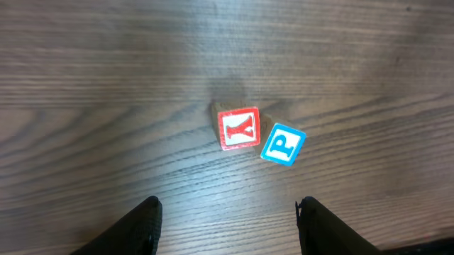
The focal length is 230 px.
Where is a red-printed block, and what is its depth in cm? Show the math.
Pixel: (238, 121)
Opposite edges: (219, 130), (259, 126)
Span in pixels = √((259 − 219)² + (130 − 126)²) = 40 px
Physical span ≈ 3.0 cm
Distance = focal length × physical span ÷ span in pixels = 230 × 3.0 ÷ 40 = 17.2 cm
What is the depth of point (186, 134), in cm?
19.2
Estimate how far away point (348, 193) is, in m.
0.251
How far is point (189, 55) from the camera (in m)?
0.171
